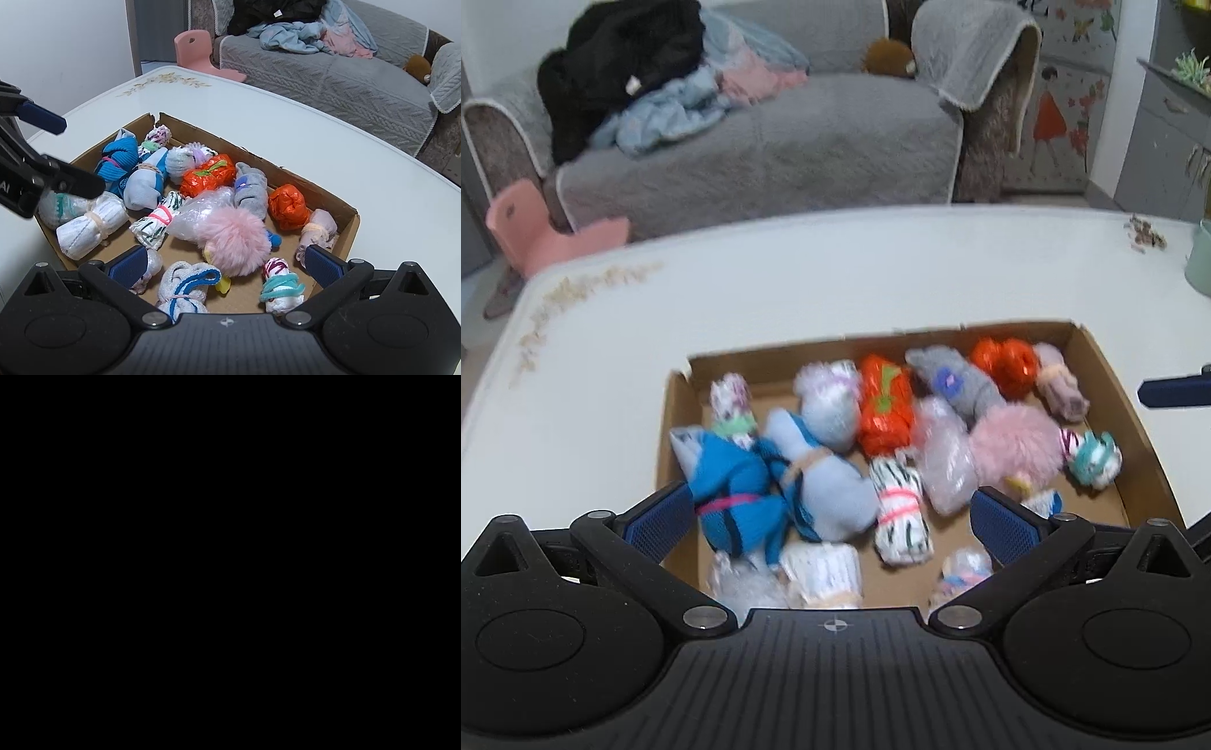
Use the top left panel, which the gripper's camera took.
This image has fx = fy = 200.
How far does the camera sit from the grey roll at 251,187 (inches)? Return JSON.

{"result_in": 6.9}

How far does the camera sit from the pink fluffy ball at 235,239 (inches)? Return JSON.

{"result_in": 5.6}

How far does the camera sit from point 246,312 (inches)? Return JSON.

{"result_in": 5.3}

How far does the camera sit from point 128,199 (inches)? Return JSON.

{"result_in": 6.8}

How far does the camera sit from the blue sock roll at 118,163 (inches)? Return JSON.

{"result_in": 7.0}

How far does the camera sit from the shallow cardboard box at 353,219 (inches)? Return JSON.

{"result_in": 5.7}

